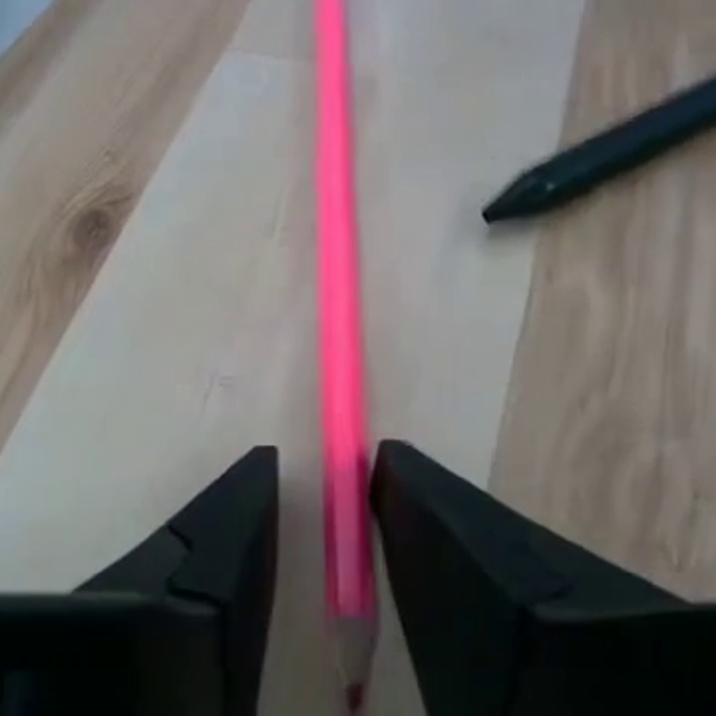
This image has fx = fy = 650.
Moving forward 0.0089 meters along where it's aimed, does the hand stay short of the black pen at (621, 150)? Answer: yes
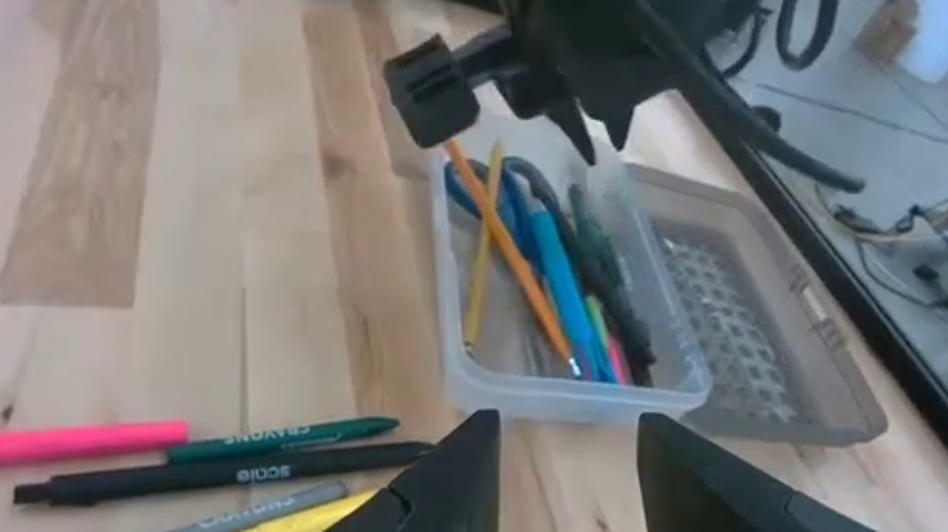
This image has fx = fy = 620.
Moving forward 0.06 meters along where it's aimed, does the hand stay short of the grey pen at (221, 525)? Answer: yes
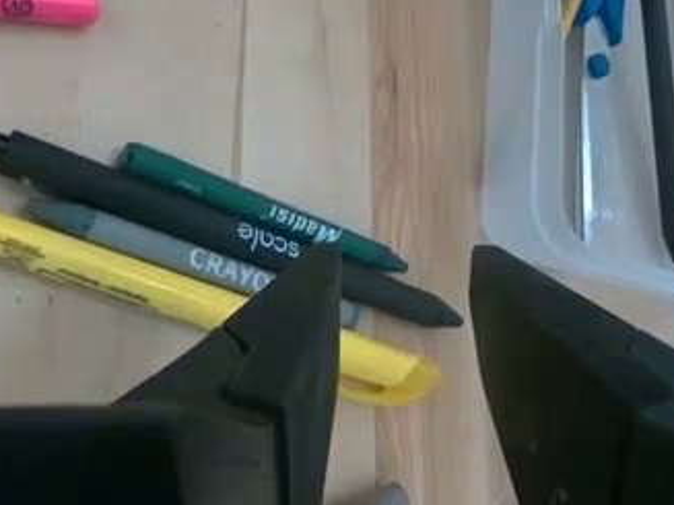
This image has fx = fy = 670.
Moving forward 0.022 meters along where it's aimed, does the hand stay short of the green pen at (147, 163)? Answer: yes
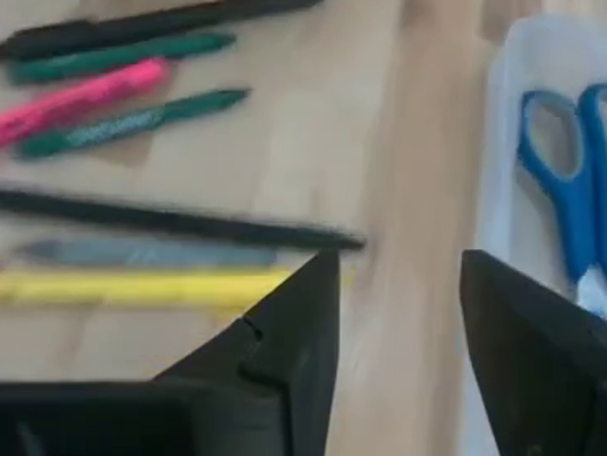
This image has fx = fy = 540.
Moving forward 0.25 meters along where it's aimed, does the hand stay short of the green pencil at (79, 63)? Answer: no
